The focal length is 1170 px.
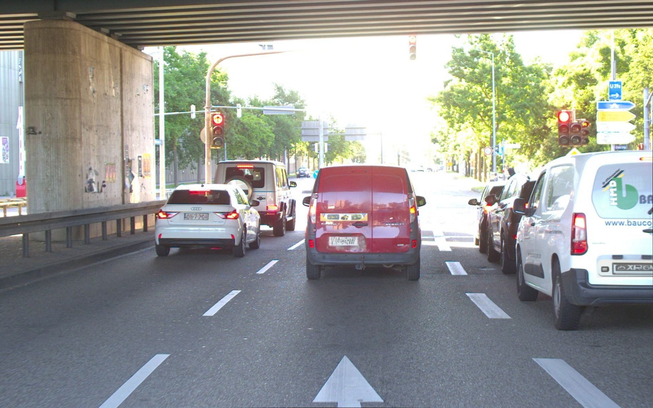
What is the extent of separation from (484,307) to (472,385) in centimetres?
558

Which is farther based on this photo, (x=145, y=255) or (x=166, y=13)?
(x=166, y=13)

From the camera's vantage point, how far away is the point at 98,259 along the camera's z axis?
67.9 ft

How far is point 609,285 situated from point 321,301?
4.76 meters

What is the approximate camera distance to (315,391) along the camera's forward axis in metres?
8.64

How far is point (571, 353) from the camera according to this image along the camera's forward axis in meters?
10.6

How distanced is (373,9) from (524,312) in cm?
1341

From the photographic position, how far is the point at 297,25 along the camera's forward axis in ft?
93.6

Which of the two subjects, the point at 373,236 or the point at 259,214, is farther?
the point at 259,214

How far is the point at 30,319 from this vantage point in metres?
12.8

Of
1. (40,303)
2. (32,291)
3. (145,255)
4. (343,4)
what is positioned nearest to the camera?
(40,303)

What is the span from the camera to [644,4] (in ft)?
84.5

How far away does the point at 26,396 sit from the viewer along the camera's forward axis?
829 cm

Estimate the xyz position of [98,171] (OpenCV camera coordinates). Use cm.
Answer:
(-501, -63, 2591)

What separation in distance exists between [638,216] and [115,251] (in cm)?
1303

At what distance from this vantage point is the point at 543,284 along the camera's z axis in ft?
44.3

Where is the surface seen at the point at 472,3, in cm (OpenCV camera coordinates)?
(316, -415, 2480)

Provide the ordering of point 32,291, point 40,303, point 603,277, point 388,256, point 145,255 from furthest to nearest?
1. point 145,255
2. point 388,256
3. point 32,291
4. point 40,303
5. point 603,277

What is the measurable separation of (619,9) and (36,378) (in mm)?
19912

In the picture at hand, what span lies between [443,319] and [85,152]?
45.4ft

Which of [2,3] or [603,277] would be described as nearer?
[603,277]

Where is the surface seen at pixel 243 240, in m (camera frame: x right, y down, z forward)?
(-1.55, 0.77, 22.31)

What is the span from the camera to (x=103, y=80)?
86.9 ft
